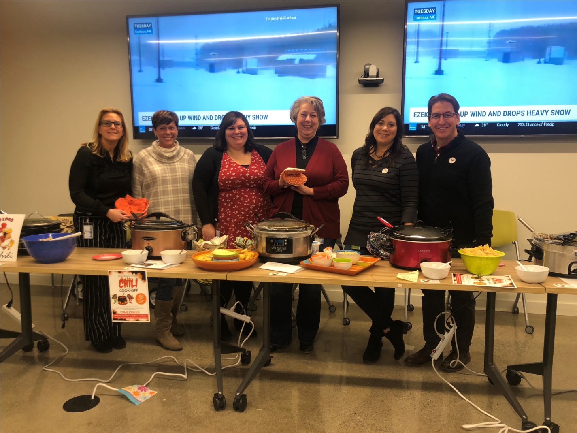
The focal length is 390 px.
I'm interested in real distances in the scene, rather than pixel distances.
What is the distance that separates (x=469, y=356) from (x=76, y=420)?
2.30 meters

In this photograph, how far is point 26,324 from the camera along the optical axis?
2447 mm

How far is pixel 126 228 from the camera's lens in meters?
2.56

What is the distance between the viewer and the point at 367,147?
99.0 inches

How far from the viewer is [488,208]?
7.44 feet

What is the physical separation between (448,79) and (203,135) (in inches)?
89.7

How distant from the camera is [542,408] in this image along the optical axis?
2061 millimetres

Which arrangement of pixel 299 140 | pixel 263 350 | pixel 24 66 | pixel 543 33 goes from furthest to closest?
pixel 24 66 > pixel 543 33 > pixel 299 140 > pixel 263 350

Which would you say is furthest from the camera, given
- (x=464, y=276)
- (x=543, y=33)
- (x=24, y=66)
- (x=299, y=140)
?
(x=24, y=66)

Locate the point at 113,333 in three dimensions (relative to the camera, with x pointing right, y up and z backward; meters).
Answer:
(-1.23, -0.82, -2.78)

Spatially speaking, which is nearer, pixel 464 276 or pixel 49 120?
pixel 464 276

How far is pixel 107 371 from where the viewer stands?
245 cm

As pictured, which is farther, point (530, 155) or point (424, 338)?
point (530, 155)

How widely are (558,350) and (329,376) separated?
1.70 metres

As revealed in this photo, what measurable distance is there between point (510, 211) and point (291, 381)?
2.52 metres

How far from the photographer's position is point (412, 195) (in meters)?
2.39

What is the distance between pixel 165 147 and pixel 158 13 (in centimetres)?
180

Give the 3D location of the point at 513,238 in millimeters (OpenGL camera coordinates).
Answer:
(1962, -191, -3430)

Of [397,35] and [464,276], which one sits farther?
[397,35]

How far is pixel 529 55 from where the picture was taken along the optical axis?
10.5 ft

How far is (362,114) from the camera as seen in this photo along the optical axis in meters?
3.65

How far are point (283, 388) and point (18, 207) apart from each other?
12.3ft

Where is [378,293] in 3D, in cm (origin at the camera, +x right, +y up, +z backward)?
(59, -51, -260)
